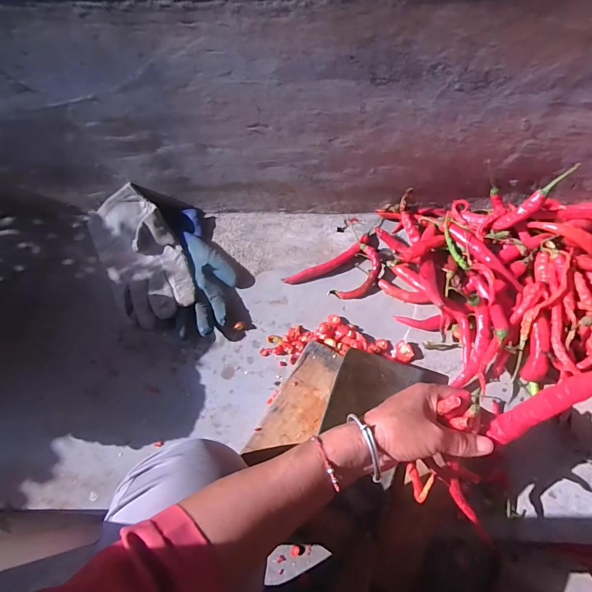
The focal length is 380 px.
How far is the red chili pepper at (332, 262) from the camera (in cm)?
57.4
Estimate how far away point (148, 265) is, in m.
0.550
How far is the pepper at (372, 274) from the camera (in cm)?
56.0
